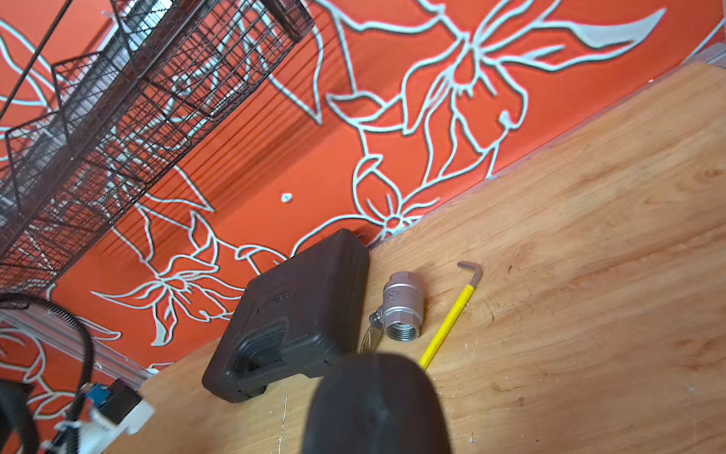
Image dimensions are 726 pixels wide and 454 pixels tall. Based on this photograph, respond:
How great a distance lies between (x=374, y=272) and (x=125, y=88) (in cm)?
39.5

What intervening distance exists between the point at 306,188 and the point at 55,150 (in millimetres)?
347

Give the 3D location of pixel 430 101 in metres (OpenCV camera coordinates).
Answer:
(0.090, -0.154, 0.446)

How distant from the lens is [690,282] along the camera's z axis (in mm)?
227

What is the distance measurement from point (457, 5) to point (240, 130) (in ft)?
1.04

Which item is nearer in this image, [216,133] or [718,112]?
[718,112]

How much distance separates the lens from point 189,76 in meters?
0.45

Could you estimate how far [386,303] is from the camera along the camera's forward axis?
0.35 m

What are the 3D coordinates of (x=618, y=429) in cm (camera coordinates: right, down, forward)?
(16.1, 11.9, 19.8)

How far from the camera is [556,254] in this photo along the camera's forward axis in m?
0.31

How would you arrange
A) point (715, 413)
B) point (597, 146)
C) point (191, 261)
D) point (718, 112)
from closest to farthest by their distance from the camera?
point (715, 413) < point (718, 112) < point (597, 146) < point (191, 261)

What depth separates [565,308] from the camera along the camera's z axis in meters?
0.27

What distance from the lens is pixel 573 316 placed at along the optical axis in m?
0.26

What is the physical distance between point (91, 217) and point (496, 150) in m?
0.66

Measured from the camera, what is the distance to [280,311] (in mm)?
445

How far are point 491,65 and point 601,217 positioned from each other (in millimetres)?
220

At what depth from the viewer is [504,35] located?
1.318ft

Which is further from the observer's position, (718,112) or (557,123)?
(557,123)

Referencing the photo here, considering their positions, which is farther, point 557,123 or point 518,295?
point 557,123

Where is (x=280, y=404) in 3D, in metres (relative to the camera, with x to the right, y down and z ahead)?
(-0.106, 0.215, 0.423)

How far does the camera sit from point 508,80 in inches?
16.75

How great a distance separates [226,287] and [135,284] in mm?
182

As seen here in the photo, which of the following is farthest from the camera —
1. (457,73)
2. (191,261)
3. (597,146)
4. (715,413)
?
(191,261)
